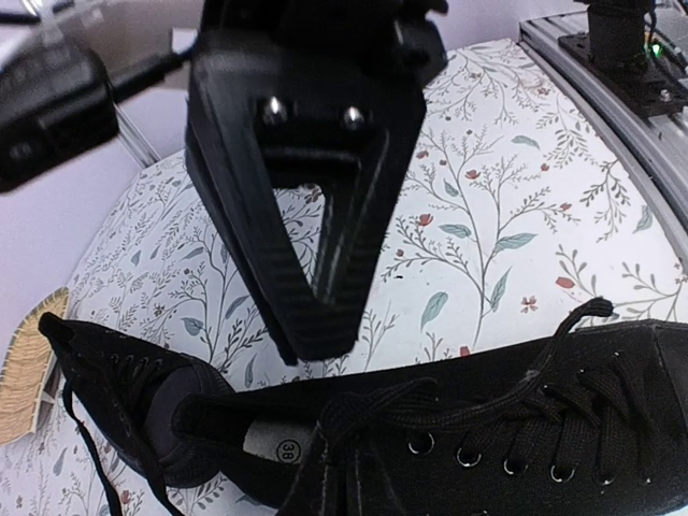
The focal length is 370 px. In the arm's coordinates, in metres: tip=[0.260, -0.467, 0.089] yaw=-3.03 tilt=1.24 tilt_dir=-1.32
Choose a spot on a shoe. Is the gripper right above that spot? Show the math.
Shoe: at (564, 424)
Spot straight below the gripper: (409, 476)
Offset right in the picture ~ 0.065 m
Offset up in the picture ~ -0.002 m
Picture right, in the arm's axes = (cos(yaw), sin(yaw)) = (cos(-3.03), sin(-3.03)) = (-0.994, -0.111)
Picture up, in the arm's axes = (-sin(yaw), cos(yaw)) = (0.111, -0.994)
Move = offset right * picture right + offset up * picture up = 0.065 * (-0.994, -0.111) + (-0.002) * (0.111, -0.994) = (-0.065, -0.005) m
Target = tip + move = (0.260, -0.467) + (-0.065, -0.005) = (0.195, -0.472) m
Distance to move = sqrt((-0.065)**2 + (-0.005)**2) = 0.065 m
Lined up (within 0.02 m)? 0.065 >= 0.02, so no
